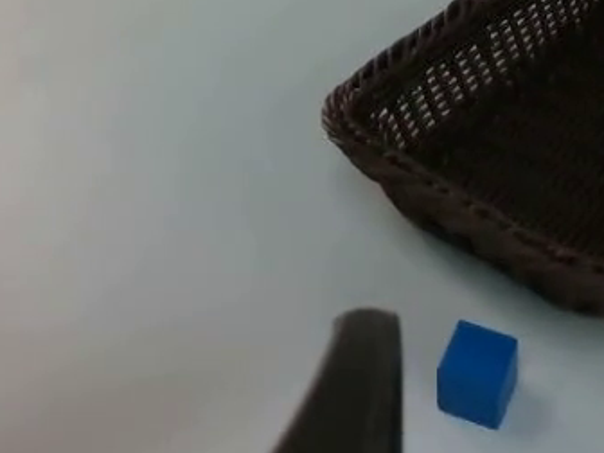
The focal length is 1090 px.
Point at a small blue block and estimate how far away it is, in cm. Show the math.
Position in the image: (477, 374)
Endpoints: (462, 420), (492, 329)
Size in the image = √((492 − 462)² + (420 − 329)²) = 96 px
Actual size ≈ 4.1 cm
Distance = focal length × actual size ÷ size in the image = 1090 × 4.1 ÷ 96 = 46.6 cm
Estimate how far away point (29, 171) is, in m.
0.61
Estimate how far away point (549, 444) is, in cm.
46.9
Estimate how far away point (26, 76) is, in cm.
68.2
